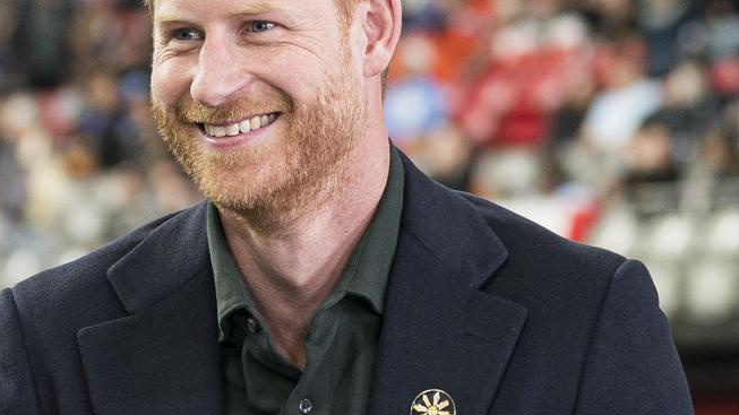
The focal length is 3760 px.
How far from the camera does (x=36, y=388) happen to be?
3608 millimetres

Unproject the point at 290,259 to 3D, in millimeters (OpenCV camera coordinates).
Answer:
(-76, 50, 3593)

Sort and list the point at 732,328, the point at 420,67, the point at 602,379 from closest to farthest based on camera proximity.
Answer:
the point at 602,379, the point at 732,328, the point at 420,67

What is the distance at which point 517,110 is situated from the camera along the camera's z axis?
1753 cm

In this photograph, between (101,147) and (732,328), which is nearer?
(732,328)

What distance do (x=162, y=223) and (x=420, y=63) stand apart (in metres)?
14.8

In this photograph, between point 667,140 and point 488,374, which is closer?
point 488,374

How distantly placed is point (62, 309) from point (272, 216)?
1.01 ft

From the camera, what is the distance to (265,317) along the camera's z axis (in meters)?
3.71

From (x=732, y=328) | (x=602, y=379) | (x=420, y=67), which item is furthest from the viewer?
(x=420, y=67)

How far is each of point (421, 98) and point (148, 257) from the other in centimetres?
1415

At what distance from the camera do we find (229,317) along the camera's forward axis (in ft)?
11.9

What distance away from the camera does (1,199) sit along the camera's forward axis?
19236mm

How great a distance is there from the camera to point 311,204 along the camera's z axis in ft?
11.5

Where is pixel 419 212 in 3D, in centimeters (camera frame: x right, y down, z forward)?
(5, 0, 368)

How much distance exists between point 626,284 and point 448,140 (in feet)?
42.4

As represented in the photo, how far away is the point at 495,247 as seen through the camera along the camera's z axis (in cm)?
363

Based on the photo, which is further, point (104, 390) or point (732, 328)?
point (732, 328)

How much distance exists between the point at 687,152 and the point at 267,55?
41.0 feet

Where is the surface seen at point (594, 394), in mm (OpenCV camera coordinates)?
(202, 167, 3375)

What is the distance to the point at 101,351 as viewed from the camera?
3.61 metres

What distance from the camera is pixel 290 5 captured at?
10.9 ft

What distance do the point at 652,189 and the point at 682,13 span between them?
255cm
